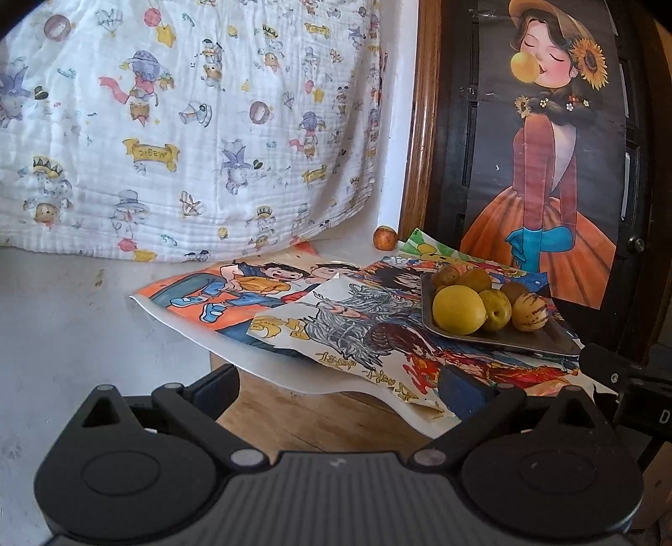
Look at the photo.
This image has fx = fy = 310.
Going straight from the small reddish apple seen at (385, 237) to the yellow-green fruit seen at (497, 310) covers 49 centimeters.
Measured from the camera, the printed white cloth seen at (189, 126) is 29 centimeters away.
The yellow-green fruit seen at (497, 310) is at a depth of 32 centimeters.
In this image, the depth of the striped melon seen at (530, 312) is roughly 33 centimeters.
